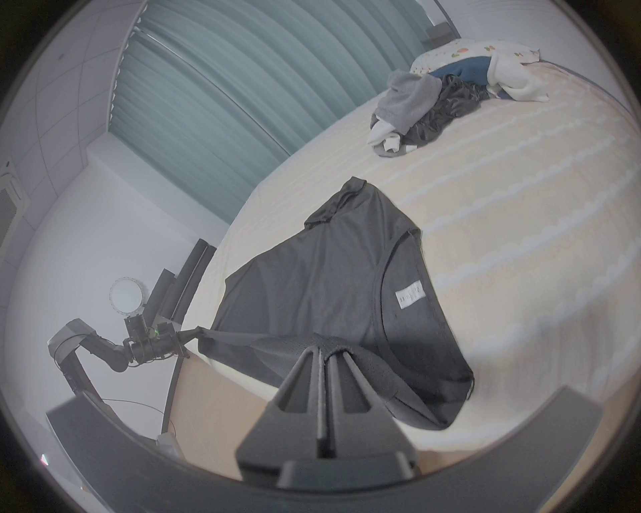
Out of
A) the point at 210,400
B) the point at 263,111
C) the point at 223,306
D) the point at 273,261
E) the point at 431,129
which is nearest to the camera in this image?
the point at 431,129

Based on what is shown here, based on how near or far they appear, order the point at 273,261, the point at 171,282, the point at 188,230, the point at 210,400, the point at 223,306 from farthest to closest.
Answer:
the point at 188,230 > the point at 171,282 > the point at 210,400 > the point at 223,306 > the point at 273,261

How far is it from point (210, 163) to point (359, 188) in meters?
2.218

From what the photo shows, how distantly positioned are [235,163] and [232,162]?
0.044 m

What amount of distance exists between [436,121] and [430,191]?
0.712 feet

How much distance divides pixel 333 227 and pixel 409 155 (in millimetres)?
231

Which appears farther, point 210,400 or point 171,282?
point 171,282

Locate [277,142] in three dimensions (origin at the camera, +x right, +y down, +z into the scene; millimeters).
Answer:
(-432, -1147, 1516)

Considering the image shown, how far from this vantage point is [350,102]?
1146 mm

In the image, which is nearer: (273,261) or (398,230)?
(398,230)

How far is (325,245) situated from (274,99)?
1.647 m

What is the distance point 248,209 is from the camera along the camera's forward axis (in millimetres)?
1105

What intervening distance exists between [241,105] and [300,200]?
1537 mm

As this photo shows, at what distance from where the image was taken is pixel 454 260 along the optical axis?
164 mm

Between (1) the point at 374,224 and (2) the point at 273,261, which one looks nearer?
(1) the point at 374,224

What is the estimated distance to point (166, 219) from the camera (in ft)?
6.226

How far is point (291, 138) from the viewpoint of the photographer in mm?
1479

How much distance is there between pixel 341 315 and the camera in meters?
0.222

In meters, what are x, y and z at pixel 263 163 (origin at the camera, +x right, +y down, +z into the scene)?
(-0.636, -1.033, 1.737)

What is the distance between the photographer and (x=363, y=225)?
0.288m

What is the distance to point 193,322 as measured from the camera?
26.55 inches

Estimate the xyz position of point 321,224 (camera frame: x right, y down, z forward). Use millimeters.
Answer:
(2, -69, 372)

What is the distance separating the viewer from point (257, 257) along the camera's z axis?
0.512 m
